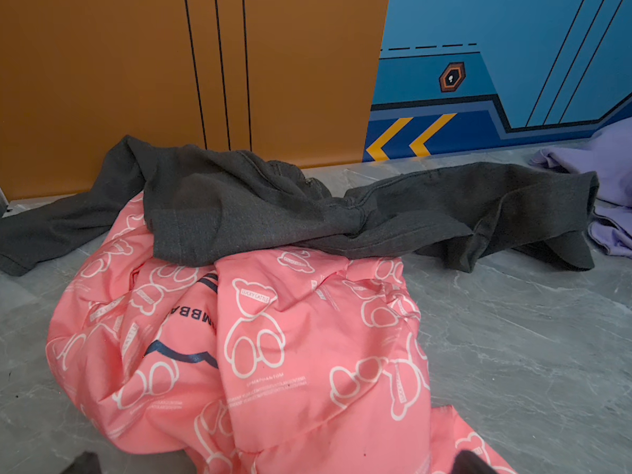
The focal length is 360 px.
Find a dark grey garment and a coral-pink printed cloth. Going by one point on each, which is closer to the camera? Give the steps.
Dark grey garment: at (225, 204), depth ~ 30.4 cm
Coral-pink printed cloth: at (254, 361), depth ~ 21.0 cm
Comparison: 21.0 < 30.4
Closer to the camera: coral-pink printed cloth
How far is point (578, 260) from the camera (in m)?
0.43
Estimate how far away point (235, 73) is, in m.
0.51
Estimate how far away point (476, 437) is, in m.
0.28
